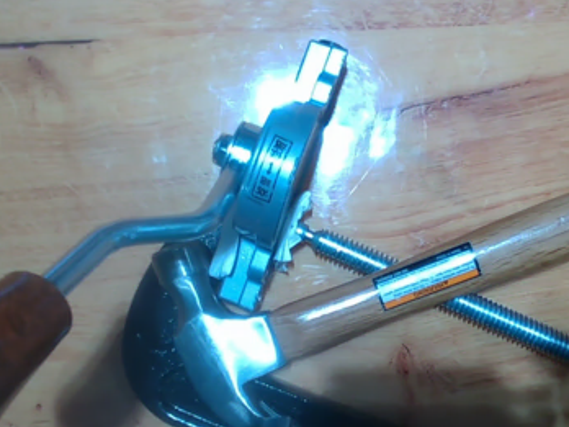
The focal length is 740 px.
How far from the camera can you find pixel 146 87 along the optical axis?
1.423 feet

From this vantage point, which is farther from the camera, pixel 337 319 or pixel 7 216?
pixel 7 216

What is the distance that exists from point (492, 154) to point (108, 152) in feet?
0.73

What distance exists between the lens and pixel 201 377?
15.31 inches

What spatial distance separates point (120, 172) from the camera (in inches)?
17.07

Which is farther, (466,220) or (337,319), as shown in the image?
(466,220)

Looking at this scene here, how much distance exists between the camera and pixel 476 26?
1.394ft

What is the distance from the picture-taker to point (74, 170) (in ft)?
1.43

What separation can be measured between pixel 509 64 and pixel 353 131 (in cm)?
9.7

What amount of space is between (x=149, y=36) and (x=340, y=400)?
0.24m

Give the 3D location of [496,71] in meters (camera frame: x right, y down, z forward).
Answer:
(0.122, -0.082, 0.424)

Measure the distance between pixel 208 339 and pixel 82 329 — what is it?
0.292ft

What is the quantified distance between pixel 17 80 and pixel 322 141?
0.18 meters

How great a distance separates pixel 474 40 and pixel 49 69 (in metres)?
0.24

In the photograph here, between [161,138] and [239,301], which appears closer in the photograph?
[239,301]

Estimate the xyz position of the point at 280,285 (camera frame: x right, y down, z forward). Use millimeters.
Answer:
(-2, 42, 429)

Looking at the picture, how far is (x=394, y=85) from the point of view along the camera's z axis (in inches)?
16.79

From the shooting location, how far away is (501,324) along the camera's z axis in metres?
0.40

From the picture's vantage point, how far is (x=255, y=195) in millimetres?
346

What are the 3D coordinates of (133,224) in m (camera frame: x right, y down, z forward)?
(-0.061, 0.005, 0.304)

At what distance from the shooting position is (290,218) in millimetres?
392
